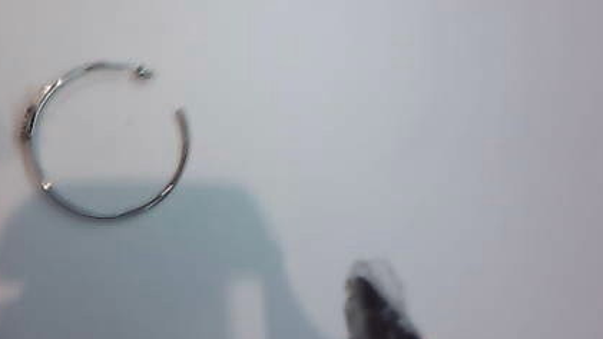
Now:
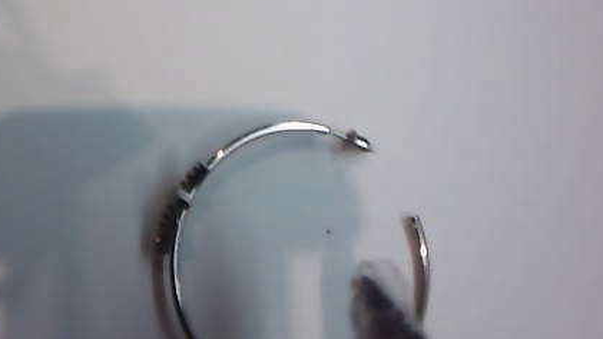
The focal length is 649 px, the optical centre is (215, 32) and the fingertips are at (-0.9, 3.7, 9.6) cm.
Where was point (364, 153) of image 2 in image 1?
[148, 79]
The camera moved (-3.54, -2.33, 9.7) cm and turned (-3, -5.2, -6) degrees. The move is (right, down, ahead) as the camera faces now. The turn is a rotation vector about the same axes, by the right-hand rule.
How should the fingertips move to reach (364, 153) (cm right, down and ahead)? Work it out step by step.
Match in image 1: (148, 79)
Lens distortion: small
Without the rotation = (148, 79) rotated by (3, 5.2, 6) degrees = (204, 41)
Parallax in x = 204 - 364 = -160 px
Pixels from centre = 204 - 215 = -11 px
Depth = (focal length × move right - pixels from centre × move ahead) / parallax = (649 × (-3.54) - (-11) × 9.7) / (-160) = (-2297.46 - (-106.7)) / (-160) = -2190.76 / (-160) = 13.7 cm
Right of the camera = (x - centre x) × depth / focal length = (364 - 215) × 13.7 / 649 = 3.1 cm
Down from the camera = (y - centre y) × depth / focal length = (153 - 32) × 13.7 / 649 = 2.6 cm
From the fingertips = (right, down, depth) - fingertips = (3.1, 2.6, 13.7) - (-0.9, 3.7, 9.6) = (4.0, -1.1, 4.1) cm
Between the fingers? no
